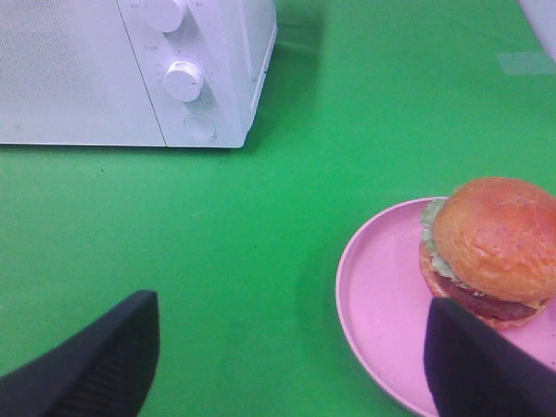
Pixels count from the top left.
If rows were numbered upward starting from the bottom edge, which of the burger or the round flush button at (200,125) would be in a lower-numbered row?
The burger

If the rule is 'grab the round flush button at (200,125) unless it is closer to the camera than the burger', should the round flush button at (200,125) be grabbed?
Yes

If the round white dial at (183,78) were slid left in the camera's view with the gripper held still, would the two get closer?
No

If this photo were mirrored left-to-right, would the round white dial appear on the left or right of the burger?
Right

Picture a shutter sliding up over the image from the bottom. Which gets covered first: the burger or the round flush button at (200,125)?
The burger

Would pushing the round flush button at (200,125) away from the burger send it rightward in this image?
No

